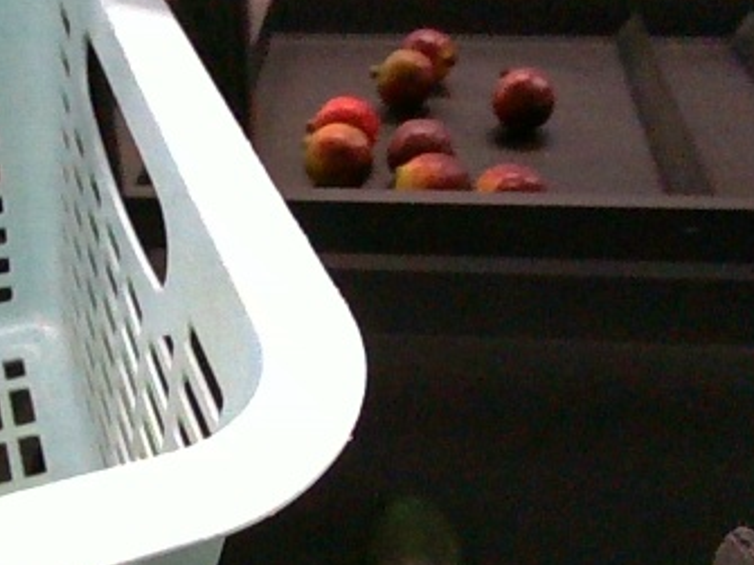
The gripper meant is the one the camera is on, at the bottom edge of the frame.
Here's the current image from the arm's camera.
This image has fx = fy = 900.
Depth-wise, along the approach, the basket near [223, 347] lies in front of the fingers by 8.2 centimetres.
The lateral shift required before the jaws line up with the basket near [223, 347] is 1.8 centimetres left.
